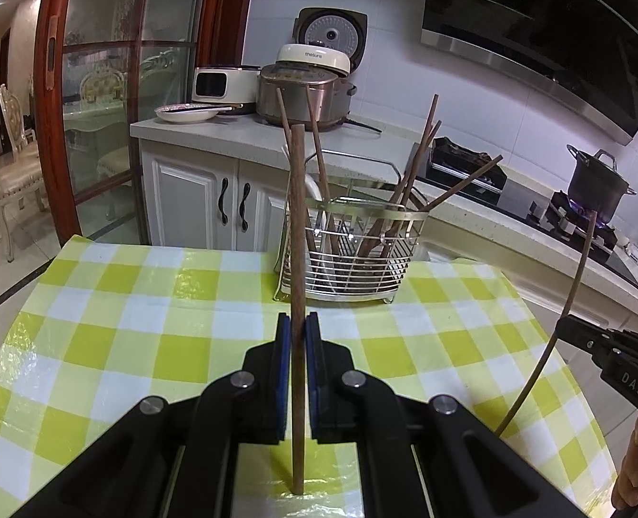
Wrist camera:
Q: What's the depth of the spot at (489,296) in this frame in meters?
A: 0.447
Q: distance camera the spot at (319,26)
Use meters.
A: 0.803
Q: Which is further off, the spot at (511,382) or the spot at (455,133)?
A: spot at (455,133)
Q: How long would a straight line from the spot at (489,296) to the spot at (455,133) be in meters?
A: 0.724
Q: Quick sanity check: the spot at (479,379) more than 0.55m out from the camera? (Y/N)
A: N
